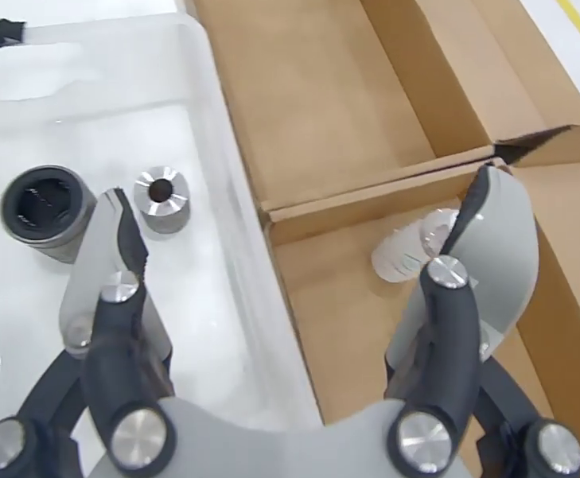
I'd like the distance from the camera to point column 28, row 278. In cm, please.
Estimated at 29 cm.
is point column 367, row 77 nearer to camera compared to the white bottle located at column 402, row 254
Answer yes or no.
No
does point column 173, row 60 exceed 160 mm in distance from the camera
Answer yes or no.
Yes
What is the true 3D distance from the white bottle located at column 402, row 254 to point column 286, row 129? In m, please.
It comes to 0.16 m.
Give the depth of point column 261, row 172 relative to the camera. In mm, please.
I'd estimate 338 mm.
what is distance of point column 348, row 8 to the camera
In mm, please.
404 mm, roughly.
